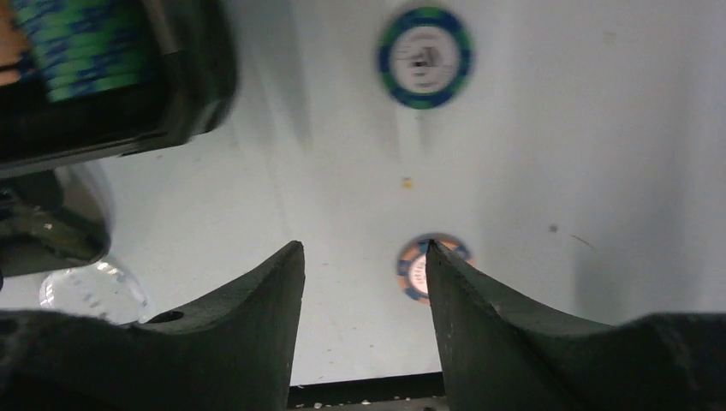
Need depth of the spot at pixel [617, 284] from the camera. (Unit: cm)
About 19.3 cm.
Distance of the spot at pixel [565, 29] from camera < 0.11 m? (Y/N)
N
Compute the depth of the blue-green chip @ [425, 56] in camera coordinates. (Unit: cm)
Looks like 15.1 cm.
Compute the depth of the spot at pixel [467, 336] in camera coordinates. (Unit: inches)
The camera is 3.5 in from the spot at pixel [467, 336].
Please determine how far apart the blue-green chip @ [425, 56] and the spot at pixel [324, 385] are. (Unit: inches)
~8.1 in
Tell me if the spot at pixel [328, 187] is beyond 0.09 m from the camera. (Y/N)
Y
